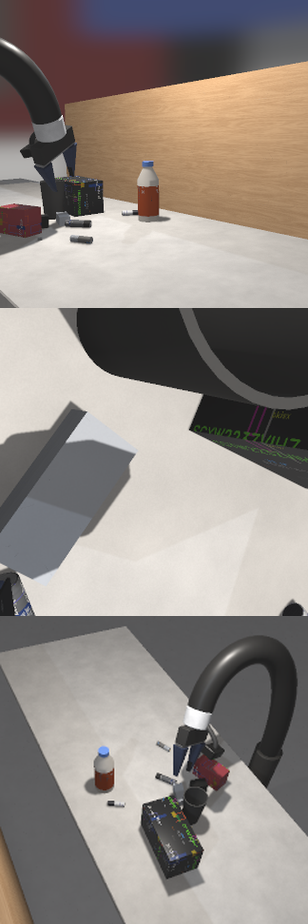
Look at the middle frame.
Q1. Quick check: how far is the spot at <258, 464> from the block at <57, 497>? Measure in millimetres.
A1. Close to 117mm.

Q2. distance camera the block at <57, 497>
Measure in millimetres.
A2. I'd say 168mm.

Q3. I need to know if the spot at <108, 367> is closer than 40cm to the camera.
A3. Yes.

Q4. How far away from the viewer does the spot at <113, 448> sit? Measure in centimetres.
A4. Roughly 17cm.

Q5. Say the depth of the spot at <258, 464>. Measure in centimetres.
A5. Maybe 23cm.

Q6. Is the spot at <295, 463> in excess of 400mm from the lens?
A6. No.

